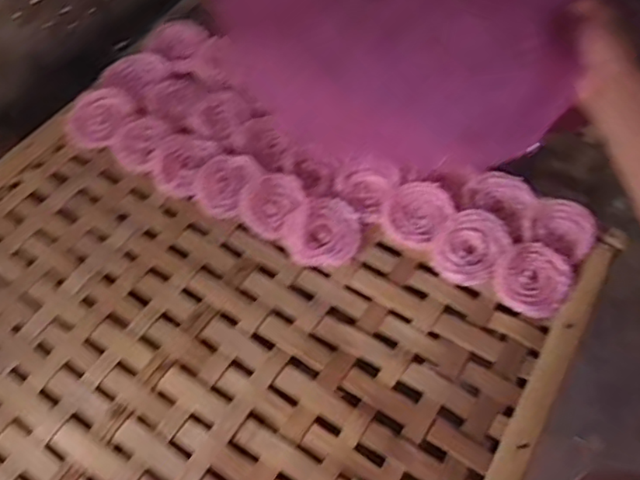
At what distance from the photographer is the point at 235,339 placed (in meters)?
0.556

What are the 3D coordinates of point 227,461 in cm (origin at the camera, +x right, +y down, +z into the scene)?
(-7.7, 18.4, 50.5)

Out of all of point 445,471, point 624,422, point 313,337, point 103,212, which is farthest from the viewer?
point 624,422

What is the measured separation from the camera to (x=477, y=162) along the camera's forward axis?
0.602 m

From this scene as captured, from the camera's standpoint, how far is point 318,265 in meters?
0.597

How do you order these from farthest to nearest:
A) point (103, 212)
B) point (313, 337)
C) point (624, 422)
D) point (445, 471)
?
point (624, 422) → point (103, 212) → point (313, 337) → point (445, 471)

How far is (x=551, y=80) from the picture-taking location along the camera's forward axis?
521 millimetres

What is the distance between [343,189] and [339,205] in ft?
0.074

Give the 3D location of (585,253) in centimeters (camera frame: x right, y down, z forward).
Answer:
(25.3, 1.3, 57.4)

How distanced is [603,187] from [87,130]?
572 mm

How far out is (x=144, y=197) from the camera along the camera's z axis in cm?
63.5

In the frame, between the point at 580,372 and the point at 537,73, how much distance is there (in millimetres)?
996

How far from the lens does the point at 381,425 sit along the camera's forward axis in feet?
1.695

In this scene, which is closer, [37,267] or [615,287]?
[37,267]

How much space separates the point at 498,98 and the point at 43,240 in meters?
0.462

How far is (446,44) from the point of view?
530 millimetres

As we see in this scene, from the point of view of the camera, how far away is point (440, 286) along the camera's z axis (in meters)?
0.581

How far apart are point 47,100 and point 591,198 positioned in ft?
2.740

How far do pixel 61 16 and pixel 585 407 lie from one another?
124.0 centimetres

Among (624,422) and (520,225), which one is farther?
(624,422)

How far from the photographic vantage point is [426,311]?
57.0 centimetres

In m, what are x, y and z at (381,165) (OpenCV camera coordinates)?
(0.066, -0.079, 0.643)

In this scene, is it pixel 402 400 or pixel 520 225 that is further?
pixel 520 225
